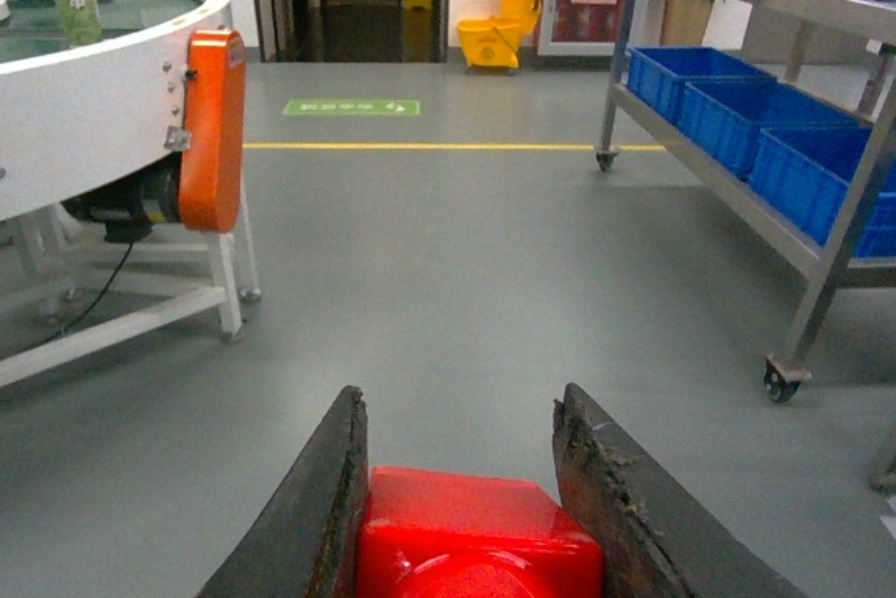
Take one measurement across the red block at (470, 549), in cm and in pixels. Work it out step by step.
Physical size: about 3.0 cm
Edges: (359, 549), (600, 549)
Size in pixels = 600 - 359 = 241 px
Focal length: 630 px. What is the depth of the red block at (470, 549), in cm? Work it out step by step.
Distance = focal length * physical size / size in pixels = 630 * 3.0 / 241 = 7.8 cm
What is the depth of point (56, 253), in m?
1.795
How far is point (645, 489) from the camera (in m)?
0.072
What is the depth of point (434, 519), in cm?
8.1
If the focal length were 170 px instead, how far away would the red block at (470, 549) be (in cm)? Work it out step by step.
Distance = focal length * physical size / size in pixels = 170 * 3.0 / 241 = 2.1 cm
